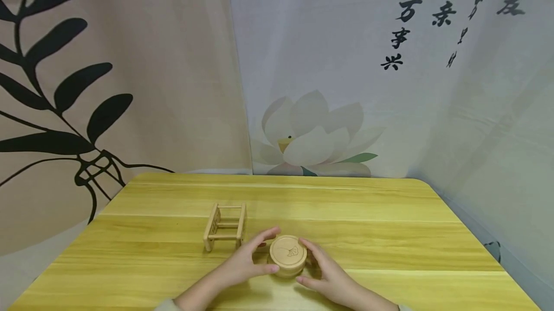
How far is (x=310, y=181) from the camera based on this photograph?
685mm

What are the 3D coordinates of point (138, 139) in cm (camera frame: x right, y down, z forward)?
(-42.1, -5.5, 61.2)

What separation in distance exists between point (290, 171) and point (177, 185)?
372 mm

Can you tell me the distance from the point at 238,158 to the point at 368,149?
418 millimetres

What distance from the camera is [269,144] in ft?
2.104

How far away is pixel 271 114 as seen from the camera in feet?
1.887

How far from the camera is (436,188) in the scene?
2.240 feet

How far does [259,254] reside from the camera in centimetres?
47.3

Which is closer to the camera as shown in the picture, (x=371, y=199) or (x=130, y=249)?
(x=130, y=249)

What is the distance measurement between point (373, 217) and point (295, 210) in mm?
220

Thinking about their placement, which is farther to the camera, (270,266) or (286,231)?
(286,231)

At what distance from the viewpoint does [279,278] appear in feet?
1.376

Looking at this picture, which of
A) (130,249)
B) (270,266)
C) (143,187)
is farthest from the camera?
(143,187)

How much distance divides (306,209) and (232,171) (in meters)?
0.291

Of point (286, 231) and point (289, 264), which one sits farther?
point (286, 231)

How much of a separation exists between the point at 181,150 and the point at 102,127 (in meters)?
0.208

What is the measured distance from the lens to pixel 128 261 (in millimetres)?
442

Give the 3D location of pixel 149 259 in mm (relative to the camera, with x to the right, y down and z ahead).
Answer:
(-283, 249, 446)

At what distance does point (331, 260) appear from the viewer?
0.405 meters

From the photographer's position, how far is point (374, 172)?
28.31 inches

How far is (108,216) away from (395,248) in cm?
73.1

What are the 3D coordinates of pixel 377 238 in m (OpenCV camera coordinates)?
(0.241, 0.228, 0.517)

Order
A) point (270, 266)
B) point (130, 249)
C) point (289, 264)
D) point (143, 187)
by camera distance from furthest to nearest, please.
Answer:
1. point (143, 187)
2. point (130, 249)
3. point (289, 264)
4. point (270, 266)
